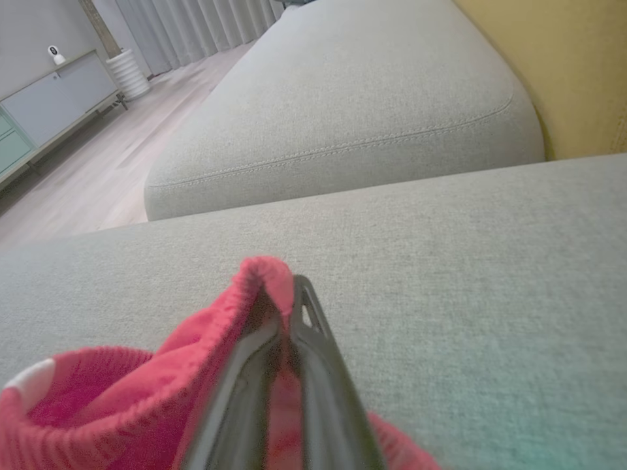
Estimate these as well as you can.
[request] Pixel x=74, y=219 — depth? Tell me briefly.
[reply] The distance from the camera to pixel x=74, y=219 is 133.8cm.
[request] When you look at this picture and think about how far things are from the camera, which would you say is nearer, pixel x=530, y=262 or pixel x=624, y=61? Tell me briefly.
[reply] From the camera's viewpoint, the closer of pixel x=530, y=262 and pixel x=624, y=61 is pixel x=530, y=262.
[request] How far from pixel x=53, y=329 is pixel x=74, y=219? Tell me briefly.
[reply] Pixel x=74, y=219 and pixel x=53, y=329 are 143.4cm apart.
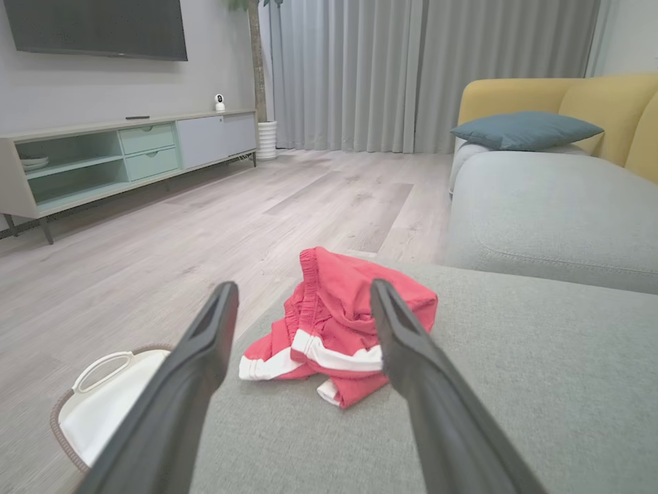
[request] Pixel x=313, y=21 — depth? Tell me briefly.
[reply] The distance from the camera to pixel x=313, y=21 is 353.4cm.
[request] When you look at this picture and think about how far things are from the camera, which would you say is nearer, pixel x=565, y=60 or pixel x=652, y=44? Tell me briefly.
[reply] From the camera's viewpoint, the closer of pixel x=565, y=60 and pixel x=652, y=44 is pixel x=652, y=44.
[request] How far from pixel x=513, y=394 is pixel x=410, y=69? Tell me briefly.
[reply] Pixel x=410, y=69 and pixel x=513, y=394 are 371.1cm apart.
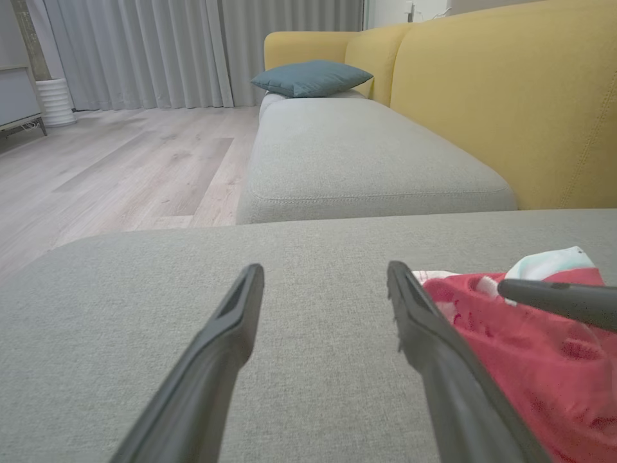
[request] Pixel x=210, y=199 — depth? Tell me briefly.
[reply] The distance from the camera to pixel x=210, y=199 is 137.6cm.
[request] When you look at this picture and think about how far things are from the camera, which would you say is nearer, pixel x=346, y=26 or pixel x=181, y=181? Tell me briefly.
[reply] From the camera's viewpoint, the closer of pixel x=346, y=26 and pixel x=181, y=181 is pixel x=181, y=181.
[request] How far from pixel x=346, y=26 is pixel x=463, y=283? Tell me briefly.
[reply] Pixel x=463, y=283 and pixel x=346, y=26 are 369.6cm apart.
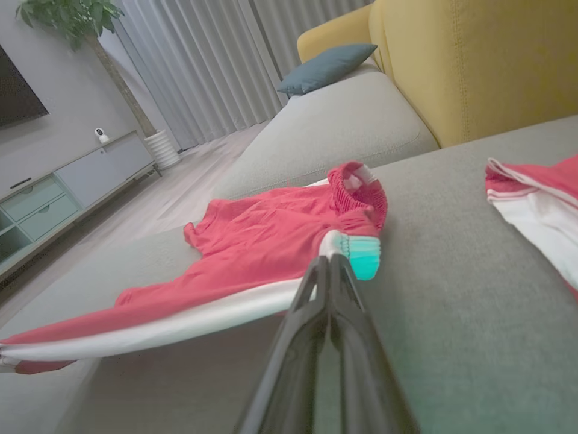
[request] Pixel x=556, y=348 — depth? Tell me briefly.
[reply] The distance from the camera to pixel x=556, y=348 is 13.2cm.
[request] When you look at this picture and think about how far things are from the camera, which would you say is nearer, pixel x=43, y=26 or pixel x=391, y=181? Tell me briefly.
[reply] From the camera's viewpoint, the closer of pixel x=43, y=26 and pixel x=391, y=181 is pixel x=391, y=181.
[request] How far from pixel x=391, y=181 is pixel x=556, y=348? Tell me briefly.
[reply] Pixel x=556, y=348 and pixel x=391, y=181 are 24.9cm apart.
